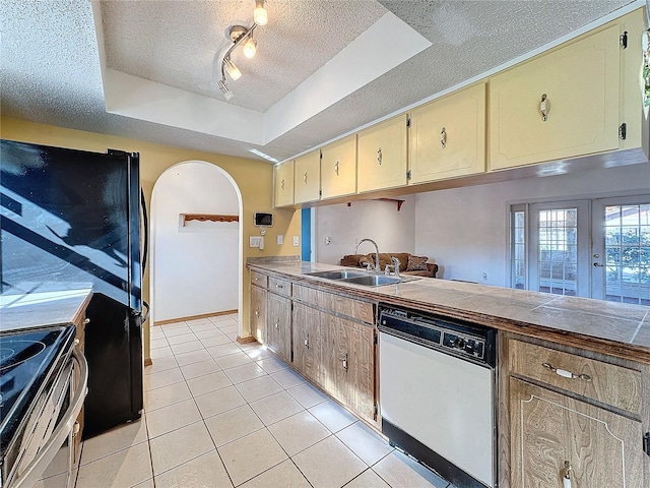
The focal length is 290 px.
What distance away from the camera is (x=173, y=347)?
3.28m

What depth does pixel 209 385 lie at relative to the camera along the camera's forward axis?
2424 millimetres

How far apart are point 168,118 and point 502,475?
10.0 ft

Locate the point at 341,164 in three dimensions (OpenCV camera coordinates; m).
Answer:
(0.15, -0.71, 2.58)

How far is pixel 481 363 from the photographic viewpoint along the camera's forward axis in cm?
124

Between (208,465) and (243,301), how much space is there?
195cm

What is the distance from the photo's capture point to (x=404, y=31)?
1.50 m

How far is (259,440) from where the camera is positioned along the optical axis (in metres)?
1.77

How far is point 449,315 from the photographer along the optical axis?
4.47ft

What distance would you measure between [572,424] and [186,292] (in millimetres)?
4357

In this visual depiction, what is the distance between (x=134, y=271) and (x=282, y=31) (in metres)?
1.78

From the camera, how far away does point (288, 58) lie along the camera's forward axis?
1.97 metres

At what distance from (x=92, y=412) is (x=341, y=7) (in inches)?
110

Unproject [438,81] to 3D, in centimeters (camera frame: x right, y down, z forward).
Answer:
(66, -95, 169)

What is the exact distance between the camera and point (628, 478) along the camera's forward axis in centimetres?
92

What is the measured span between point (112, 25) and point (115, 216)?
1087mm

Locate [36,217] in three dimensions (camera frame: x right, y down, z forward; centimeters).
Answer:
(-162, -15, 162)

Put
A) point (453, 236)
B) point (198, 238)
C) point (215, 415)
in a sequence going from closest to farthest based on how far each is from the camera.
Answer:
point (215, 415)
point (198, 238)
point (453, 236)

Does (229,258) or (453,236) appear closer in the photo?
(229,258)

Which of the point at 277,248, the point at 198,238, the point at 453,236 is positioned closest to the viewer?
the point at 277,248

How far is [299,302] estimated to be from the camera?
8.14 feet

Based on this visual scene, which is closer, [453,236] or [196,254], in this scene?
[196,254]
